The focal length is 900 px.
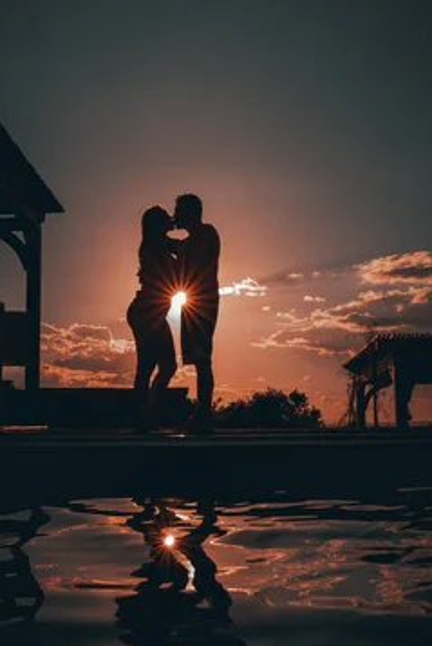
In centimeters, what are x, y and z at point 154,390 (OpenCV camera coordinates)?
(-52, 57, 764)

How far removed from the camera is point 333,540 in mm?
3505

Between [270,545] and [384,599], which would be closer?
[384,599]

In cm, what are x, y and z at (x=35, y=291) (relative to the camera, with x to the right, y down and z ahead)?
(-291, -51, 1432)

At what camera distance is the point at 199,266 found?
7110 mm

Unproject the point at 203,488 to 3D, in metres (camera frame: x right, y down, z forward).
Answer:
(-0.08, 0.97, 5.33)

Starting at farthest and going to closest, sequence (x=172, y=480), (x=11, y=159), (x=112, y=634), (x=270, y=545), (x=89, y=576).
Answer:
(x=11, y=159) > (x=172, y=480) > (x=270, y=545) > (x=89, y=576) > (x=112, y=634)

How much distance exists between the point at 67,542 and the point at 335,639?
172 centimetres

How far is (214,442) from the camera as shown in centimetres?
614

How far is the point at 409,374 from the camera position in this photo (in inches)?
715

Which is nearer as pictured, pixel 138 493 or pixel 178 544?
pixel 178 544

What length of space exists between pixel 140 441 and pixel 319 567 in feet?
12.4

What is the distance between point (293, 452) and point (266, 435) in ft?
9.59

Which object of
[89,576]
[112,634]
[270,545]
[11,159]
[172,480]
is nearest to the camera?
[112,634]

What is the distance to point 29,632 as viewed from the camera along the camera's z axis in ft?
6.86

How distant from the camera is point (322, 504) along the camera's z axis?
4.86 metres

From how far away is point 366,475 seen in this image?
17.5 feet

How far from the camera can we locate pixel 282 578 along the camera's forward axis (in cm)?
275

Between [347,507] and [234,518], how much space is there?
0.73m

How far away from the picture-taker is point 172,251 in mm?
7236

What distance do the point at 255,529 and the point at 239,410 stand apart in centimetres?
1273

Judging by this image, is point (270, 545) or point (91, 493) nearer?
point (270, 545)

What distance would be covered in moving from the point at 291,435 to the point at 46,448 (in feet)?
10.4
